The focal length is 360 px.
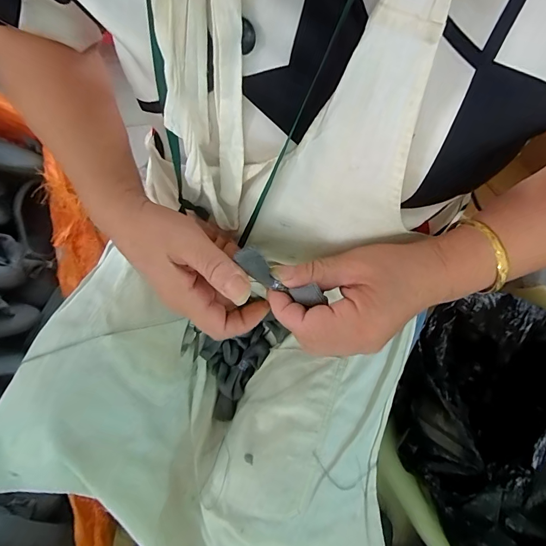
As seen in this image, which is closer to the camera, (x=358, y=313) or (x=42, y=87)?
(x=358, y=313)

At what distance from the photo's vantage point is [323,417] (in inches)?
12.86

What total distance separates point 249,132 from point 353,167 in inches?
2.62

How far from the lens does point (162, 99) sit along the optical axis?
210mm

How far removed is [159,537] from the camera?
33.7cm

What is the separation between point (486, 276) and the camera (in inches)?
9.98

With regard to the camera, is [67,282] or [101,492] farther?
[67,282]

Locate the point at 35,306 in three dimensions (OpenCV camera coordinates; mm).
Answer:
(-398, 56, 602)

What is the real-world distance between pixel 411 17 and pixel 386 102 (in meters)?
0.033

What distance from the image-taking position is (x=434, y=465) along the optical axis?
492 millimetres

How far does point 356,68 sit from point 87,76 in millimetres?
238

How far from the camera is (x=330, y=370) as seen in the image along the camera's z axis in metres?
0.343

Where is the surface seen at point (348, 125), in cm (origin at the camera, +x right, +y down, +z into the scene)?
(3.8, -7.4, 18.1)

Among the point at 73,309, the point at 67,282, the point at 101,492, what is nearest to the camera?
the point at 101,492

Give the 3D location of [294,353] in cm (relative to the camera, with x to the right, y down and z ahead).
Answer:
(2.3, 8.4, 37.1)

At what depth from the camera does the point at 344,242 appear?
0.865ft

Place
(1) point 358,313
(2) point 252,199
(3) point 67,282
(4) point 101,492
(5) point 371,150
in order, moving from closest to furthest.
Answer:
(5) point 371,150, (1) point 358,313, (2) point 252,199, (4) point 101,492, (3) point 67,282

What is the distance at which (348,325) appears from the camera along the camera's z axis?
227 millimetres

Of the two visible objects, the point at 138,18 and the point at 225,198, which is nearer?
the point at 138,18

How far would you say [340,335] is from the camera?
0.755 feet

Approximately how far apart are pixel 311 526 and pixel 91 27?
0.451m

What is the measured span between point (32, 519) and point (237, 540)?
43.9 centimetres

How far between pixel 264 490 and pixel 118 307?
213 millimetres
